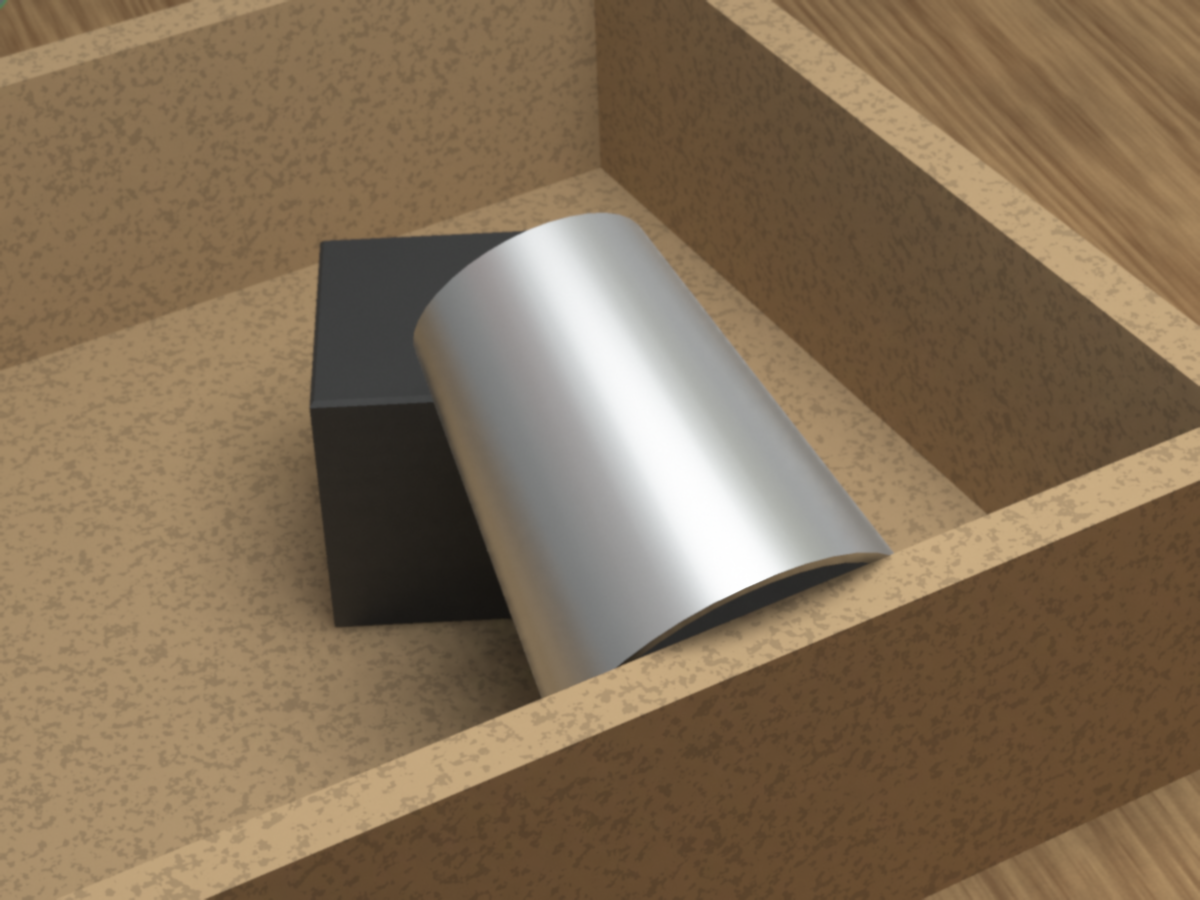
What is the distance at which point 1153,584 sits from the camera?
1.778 feet

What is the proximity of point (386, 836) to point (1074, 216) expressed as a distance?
325 millimetres

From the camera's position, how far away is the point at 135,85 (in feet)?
2.208

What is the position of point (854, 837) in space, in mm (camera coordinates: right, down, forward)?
(45, 69, 536)

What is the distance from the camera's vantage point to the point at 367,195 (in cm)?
72.3

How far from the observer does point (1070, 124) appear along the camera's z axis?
0.770 m

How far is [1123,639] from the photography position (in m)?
0.546

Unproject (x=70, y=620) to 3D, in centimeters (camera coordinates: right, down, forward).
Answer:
(-11.0, 3.5, 62.3)

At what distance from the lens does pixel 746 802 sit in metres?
0.515

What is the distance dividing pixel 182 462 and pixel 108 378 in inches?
1.51

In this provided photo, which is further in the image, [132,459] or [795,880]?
[132,459]

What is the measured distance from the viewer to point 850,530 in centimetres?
51.4

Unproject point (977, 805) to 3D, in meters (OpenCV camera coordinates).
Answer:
(0.069, 0.065, 0.550)

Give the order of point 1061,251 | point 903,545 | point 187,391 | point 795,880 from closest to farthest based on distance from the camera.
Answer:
point 795,880 → point 1061,251 → point 903,545 → point 187,391

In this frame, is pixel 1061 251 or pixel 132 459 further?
pixel 132 459

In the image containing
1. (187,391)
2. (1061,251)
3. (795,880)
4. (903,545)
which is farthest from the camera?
(187,391)

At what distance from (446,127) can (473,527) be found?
0.153 m

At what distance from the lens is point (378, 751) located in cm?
58.9

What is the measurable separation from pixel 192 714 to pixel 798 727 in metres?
0.145

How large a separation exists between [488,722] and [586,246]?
9.6cm

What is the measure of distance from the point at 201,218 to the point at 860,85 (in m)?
0.162

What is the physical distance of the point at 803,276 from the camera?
67.9cm

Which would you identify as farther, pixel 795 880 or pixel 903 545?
pixel 903 545
